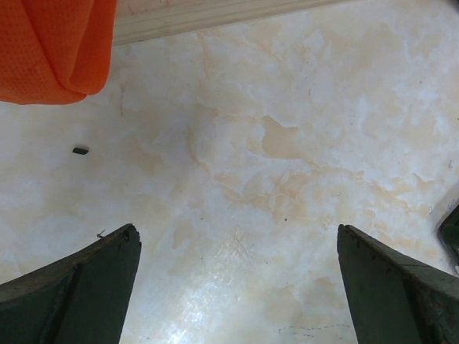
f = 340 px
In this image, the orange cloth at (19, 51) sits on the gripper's left.
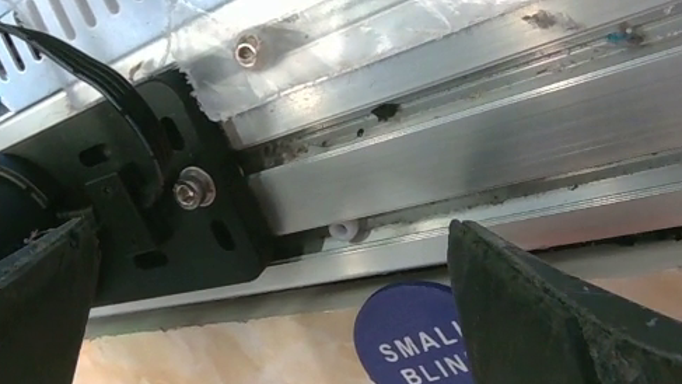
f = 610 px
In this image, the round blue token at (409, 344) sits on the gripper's right.
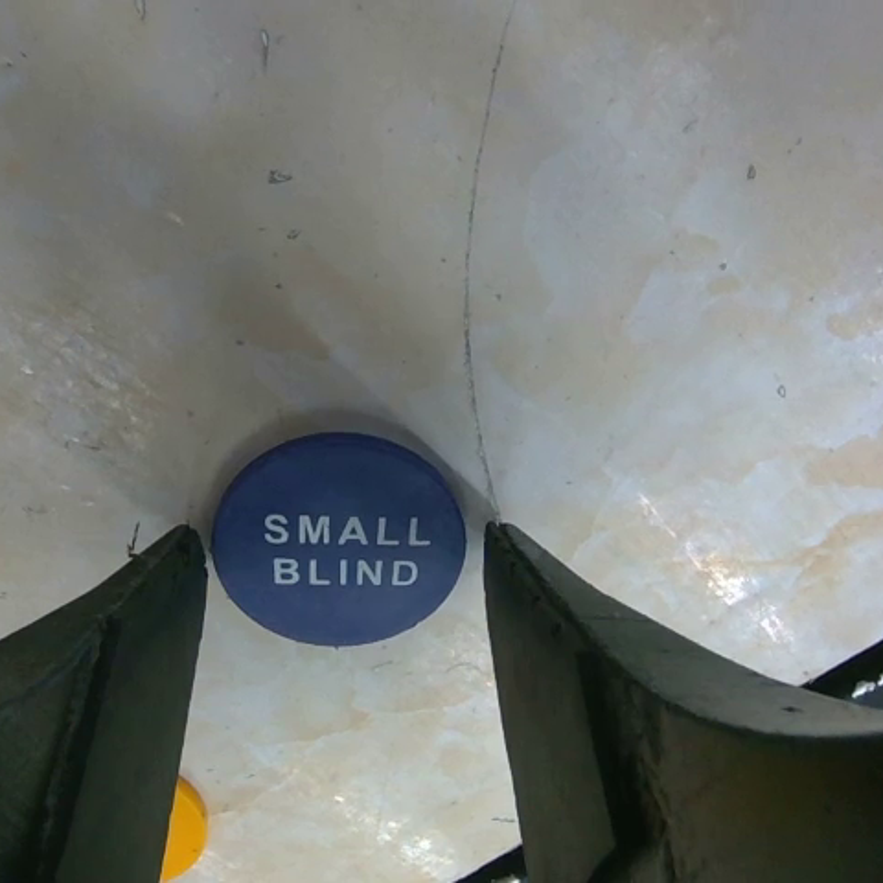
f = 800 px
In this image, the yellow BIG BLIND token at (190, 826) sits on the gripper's left.
